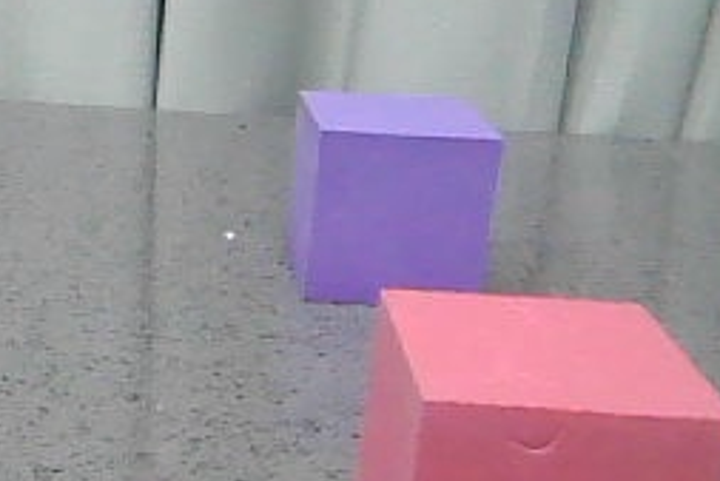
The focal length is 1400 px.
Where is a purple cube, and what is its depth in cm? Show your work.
Position in the image: (396, 172)
Opposite edges: (295, 194), (494, 204)
Size in pixels = sqrt((494 - 295)^2 + (204 - 194)^2) = 199 px
True size: about 6.6 cm
Distance from the camera = focal length * true size / size in pixels = 1400 * 6.6 / 199 = 46.4 cm
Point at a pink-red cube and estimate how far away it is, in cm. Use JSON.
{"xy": [542, 465], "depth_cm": 26.6}
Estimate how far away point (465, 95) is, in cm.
69.9
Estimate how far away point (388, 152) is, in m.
0.457
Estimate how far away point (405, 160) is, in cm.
45.9
